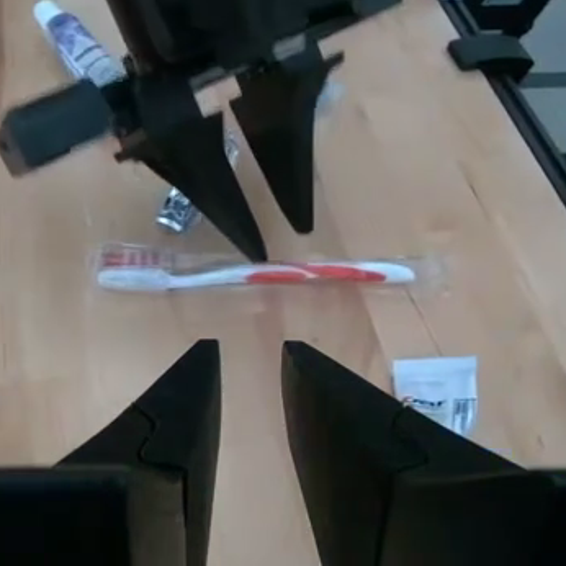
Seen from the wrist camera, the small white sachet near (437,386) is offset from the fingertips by 0.094 m to the right.
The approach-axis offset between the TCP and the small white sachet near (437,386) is 0.110 m.
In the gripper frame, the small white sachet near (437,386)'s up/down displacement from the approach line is 0.073 m down.
